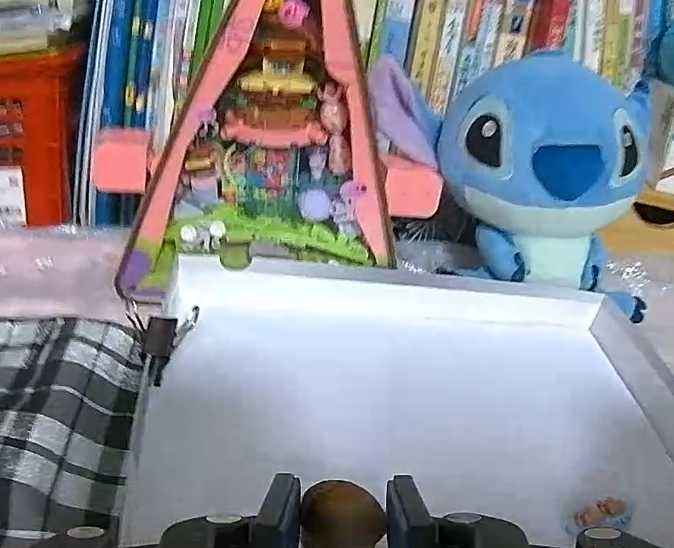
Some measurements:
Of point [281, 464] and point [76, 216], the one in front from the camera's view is point [281, 464].
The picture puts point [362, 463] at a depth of 11.4 in.
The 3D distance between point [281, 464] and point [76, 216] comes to 11.3 in.
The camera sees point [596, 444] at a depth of 12.9 in.
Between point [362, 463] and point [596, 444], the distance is 5.5 in.
